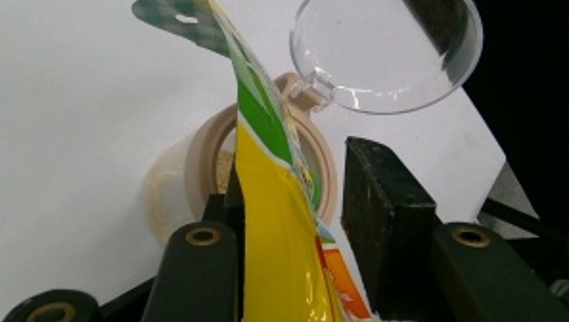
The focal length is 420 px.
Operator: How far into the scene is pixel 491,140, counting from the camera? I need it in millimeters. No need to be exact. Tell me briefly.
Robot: The depth of pixel 491,140 is 473 mm.
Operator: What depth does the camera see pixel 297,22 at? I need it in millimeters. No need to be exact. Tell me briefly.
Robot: In camera coordinates, pixel 297,22 has a depth of 180 mm.
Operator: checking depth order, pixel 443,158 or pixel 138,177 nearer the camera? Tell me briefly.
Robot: For pixel 443,158 versus pixel 138,177, closer to the camera is pixel 138,177.
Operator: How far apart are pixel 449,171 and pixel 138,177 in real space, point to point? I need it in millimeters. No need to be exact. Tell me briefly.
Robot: Going straight from pixel 449,171 to pixel 138,177 covers 304 mm.
